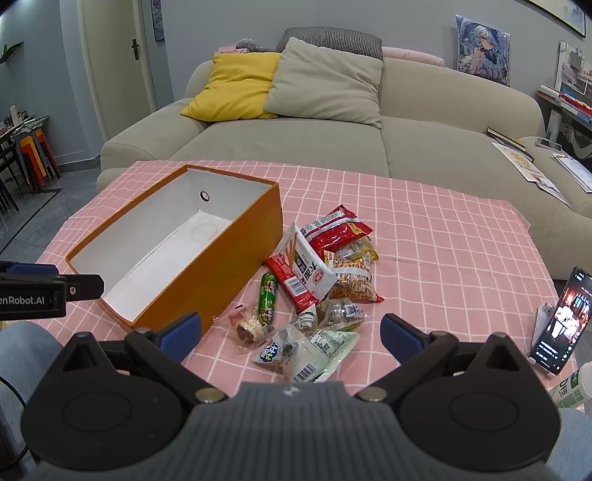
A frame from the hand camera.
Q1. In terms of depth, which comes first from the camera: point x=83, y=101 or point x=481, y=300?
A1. point x=481, y=300

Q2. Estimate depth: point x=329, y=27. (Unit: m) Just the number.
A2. 0.999

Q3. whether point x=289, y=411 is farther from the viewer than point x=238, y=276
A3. nope

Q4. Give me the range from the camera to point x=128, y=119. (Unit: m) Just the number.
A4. 2.089

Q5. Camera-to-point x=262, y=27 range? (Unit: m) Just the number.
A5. 1.077

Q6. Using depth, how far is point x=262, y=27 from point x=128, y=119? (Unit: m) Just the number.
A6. 1.748

